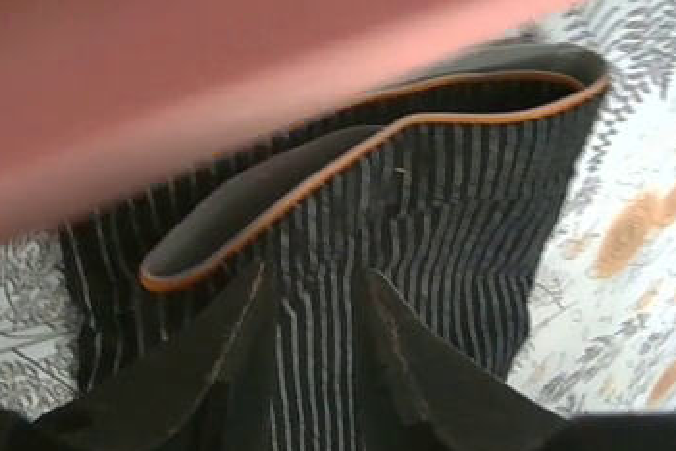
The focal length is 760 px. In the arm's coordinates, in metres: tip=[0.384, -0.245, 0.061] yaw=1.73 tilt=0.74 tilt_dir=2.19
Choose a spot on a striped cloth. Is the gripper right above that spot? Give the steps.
Striped cloth: pixel (432, 184)
Spot straight below the gripper: (238, 222)
Gap right in the picture ≈ 0.059 m
Gap up in the picture ≈ -0.012 m, ignoring height (the point only appears above the landing spot because of the viewpoint)
Picture right, in the arm's axes = (cos(yaw), sin(yaw)) = (cos(1.73), sin(1.73)) = (-0.159, 0.987)
Picture up, in the arm's axes = (-sin(yaw), cos(yaw)) = (-0.987, -0.159)
Move = gap right × picture right + gap up × picture up = 0.059 × (-0.159, 0.987) + (-0.012) × (-0.987, -0.159) = (0.002, 0.060) m
Goal = tip + move = (0.384, -0.245) + (0.002, 0.060) = (0.386, -0.185) m
Distance to move = √(0.002² + 0.060²) = 0.060 m
Lined up (within 0.02 m)? 0.060 ≥ 0.02, so no
